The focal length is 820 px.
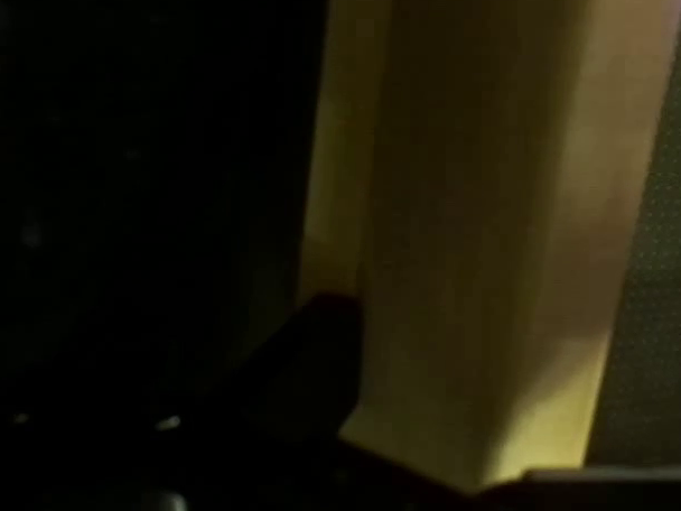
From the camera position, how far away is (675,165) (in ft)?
3.599

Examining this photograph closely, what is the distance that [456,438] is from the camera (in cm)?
13.0

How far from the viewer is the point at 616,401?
1.220 metres

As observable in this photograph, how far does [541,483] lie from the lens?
9.7 centimetres

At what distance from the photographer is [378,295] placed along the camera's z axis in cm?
13.9

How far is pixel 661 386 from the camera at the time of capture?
49.15 inches

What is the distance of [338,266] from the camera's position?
14.3cm

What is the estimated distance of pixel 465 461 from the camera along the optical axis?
0.130 metres

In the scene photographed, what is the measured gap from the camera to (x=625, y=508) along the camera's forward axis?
0.092 metres
